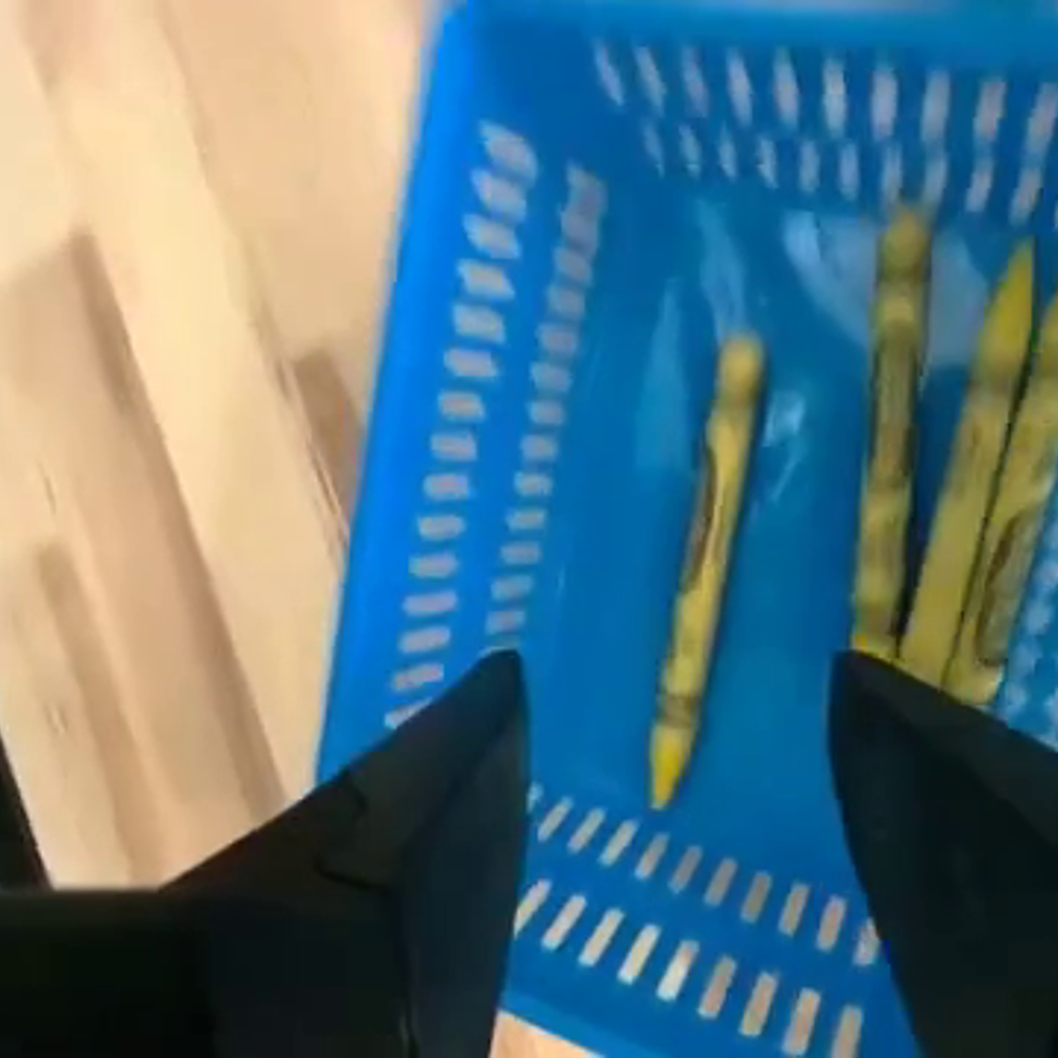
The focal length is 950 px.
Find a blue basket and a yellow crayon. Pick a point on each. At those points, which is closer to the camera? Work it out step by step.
Blue basket: pixel (627, 116), depth: about 15.7 cm
Yellow crayon: pixel (745, 365), depth: about 17.9 cm
Comparison: 15.7 < 17.9
Closer to the camera: blue basket
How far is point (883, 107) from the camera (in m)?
0.135
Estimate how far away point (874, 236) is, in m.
0.172
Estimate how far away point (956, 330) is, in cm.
16.8
